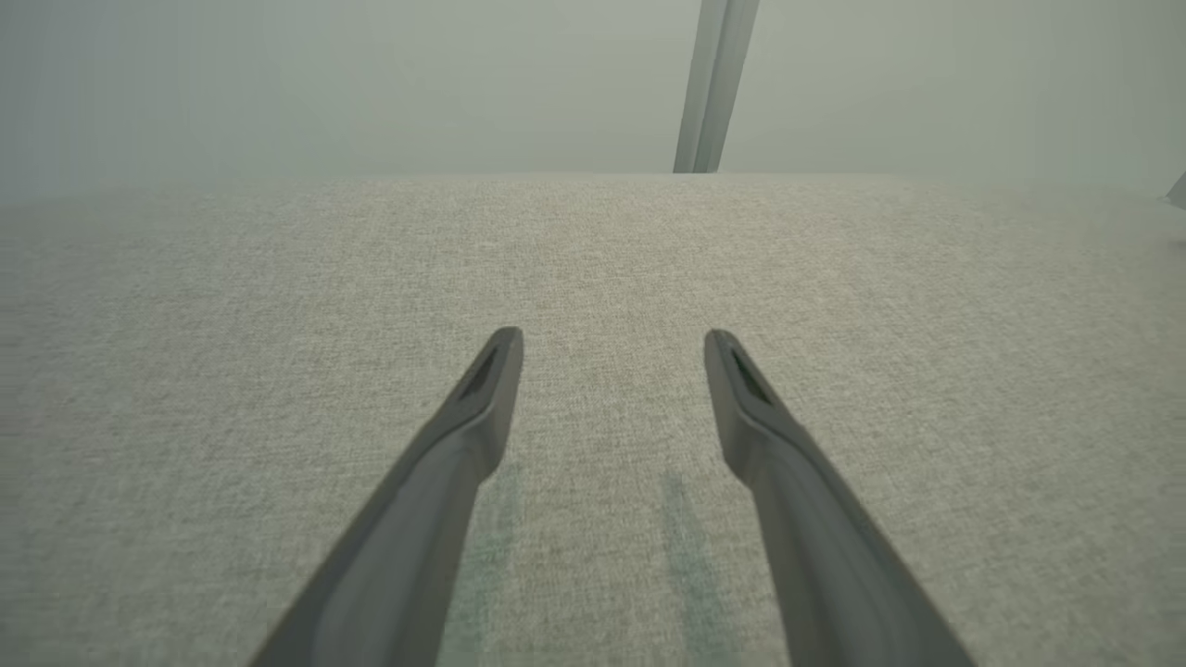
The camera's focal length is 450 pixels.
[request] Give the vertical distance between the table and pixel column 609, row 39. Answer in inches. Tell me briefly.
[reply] Relative to the table, the height of pixel column 609, row 39 is 1.1 inches.
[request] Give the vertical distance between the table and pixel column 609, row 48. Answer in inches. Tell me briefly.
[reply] Pixel column 609, row 48 is 0.7 inches above the table.
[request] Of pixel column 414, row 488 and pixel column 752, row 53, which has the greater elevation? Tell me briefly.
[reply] Of pixel column 414, row 488 and pixel column 752, row 53, pixel column 414, row 488 is higher.
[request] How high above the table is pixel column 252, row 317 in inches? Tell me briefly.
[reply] Relative to the table, the height of pixel column 252, row 317 is 0.0 inches.
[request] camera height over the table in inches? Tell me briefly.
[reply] The lens's height over the table is 4.7 inches.
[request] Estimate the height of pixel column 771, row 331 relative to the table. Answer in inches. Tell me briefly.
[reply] Relative to the table, the height of pixel column 771, row 331 is 0.0 inches.
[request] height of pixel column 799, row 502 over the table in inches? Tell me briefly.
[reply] Measured up from the table, pixel column 799, row 502 is at 2.3 inches.
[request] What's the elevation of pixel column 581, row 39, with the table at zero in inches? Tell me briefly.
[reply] Measured up from the table, pixel column 581, row 39 is at 1.1 inches.
